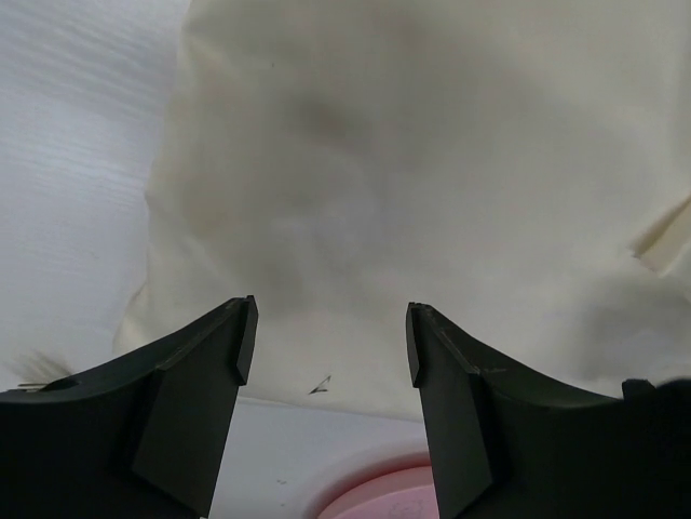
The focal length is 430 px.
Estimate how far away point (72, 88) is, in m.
0.15
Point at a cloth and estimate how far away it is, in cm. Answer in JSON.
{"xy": [471, 157], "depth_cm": 19.3}
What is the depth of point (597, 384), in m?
0.32
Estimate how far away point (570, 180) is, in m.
0.21
